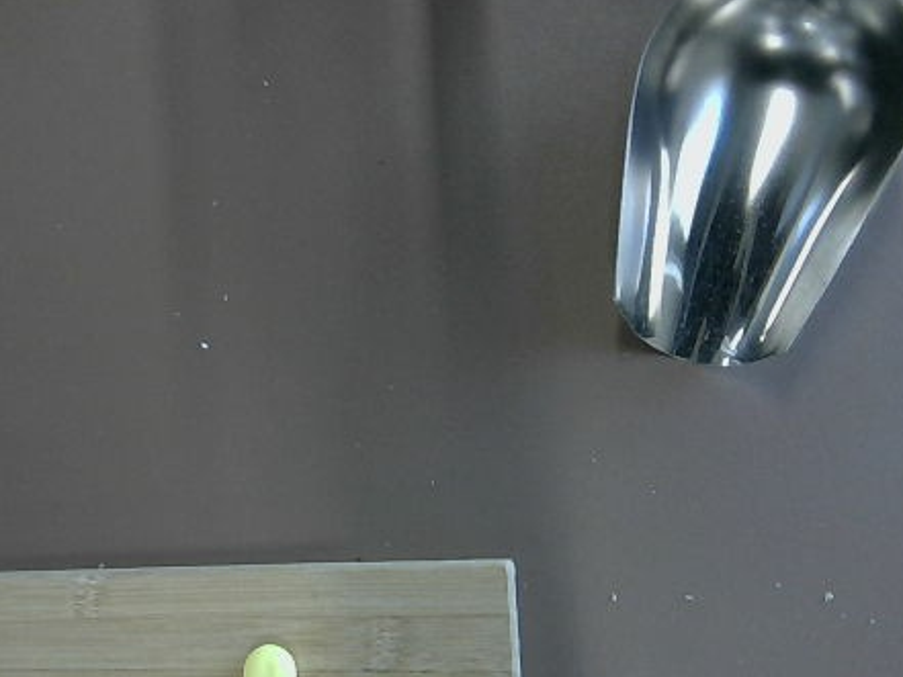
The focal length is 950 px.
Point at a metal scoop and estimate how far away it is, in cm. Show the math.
Position in the image: (775, 103)
Edge pixels: (637, 80), (875, 199)
Span in pixels = √((875 − 637)² + (199 − 80)²) = 266 px
Physical span ≈ 9.5 cm
Distance = focal length × physical span / span in pixels = 950 × 9.5 / 266 = 33.9 cm
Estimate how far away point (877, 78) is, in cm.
33.1
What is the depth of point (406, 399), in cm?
40.2
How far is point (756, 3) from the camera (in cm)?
33.6
